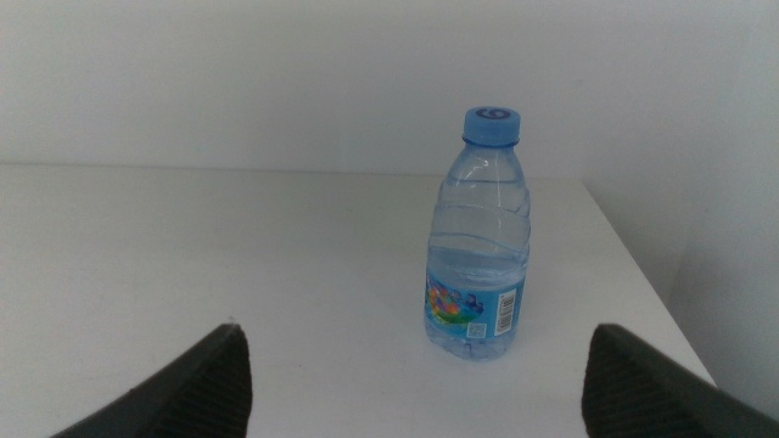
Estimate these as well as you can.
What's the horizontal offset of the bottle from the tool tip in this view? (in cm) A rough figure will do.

It comes to 5 centimeters to the right.

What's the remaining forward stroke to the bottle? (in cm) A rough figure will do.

I'd say 21 centimeters.

